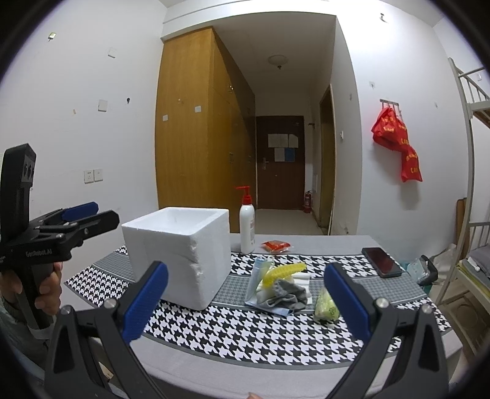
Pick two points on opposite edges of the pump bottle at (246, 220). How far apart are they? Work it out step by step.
Actual size ≈ 20.0 cm
Edge pixels: (245, 186), (248, 253)
Size in the image = sqrt((248 - 245)^2 + (253 - 186)^2) = 67 px
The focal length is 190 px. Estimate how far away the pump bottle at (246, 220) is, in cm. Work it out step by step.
Depth = focal length * actual size / size in the image = 190 * 20.0 / 67 = 56.7 cm
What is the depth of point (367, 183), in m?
1.225
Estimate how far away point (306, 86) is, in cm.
294.2
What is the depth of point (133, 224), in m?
0.333
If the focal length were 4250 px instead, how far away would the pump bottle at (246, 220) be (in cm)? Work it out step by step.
Depth = focal length * actual size / size in the image = 4250 * 20.0 / 67 = 1268.7 cm
